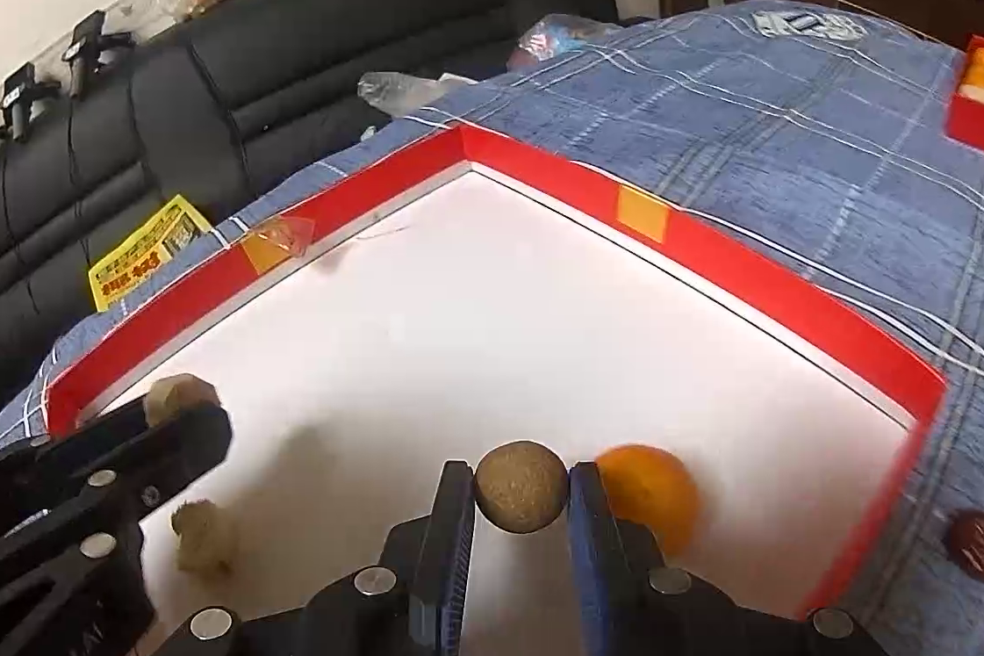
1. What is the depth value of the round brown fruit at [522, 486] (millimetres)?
110 mm.
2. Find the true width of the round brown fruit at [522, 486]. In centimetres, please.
2.0 cm.
